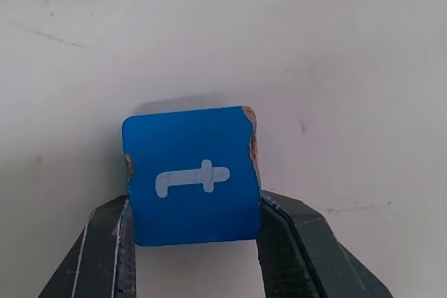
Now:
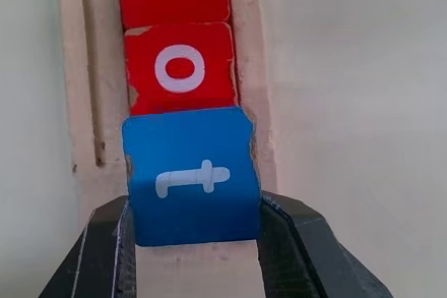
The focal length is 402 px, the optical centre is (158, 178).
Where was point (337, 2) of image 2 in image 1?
out of view
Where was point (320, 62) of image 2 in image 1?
out of view
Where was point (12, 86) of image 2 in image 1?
out of view
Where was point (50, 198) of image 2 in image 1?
out of view
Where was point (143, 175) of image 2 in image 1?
moved
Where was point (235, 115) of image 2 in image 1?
moved
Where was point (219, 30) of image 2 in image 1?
out of view
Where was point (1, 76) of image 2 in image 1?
out of view
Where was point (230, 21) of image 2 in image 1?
out of view
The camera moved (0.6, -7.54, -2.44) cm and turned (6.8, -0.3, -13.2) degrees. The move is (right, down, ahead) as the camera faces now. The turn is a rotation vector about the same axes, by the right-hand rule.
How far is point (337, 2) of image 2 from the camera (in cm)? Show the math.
Match in image 1: out of view, so can't triangulate
Estimated depth ≈ 12.3 cm
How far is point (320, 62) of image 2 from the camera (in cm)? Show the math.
Match in image 1: out of view, so can't triangulate
Estimated depth ≈ 12.2 cm
